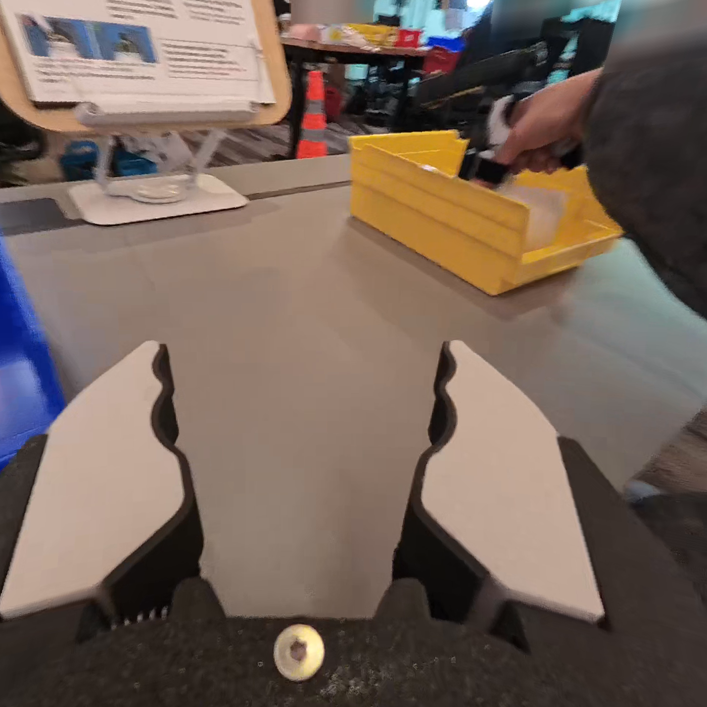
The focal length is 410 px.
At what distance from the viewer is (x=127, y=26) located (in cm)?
42.7

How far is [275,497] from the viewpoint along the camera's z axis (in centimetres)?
23.6

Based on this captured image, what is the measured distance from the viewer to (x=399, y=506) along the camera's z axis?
9.73 inches

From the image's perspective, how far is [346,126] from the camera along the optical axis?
4.589 meters

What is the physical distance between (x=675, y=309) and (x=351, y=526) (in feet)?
1.572

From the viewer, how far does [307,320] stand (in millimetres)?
389

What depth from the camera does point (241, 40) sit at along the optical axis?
1.687 feet

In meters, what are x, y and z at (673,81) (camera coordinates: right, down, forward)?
(0.215, -0.186, 0.321)

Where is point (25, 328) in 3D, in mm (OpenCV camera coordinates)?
(-177, -13, 197)

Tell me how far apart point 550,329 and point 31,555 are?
457 mm

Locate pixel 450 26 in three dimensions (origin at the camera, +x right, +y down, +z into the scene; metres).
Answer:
(0.758, -2.762, 3.725)

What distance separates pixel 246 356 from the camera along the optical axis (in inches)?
13.12

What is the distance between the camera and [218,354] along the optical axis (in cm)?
32.9

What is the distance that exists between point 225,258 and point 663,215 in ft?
1.302

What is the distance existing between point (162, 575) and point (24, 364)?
0.313 meters

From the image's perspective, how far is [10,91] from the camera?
36.3 centimetres

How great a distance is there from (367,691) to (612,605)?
3.8 centimetres
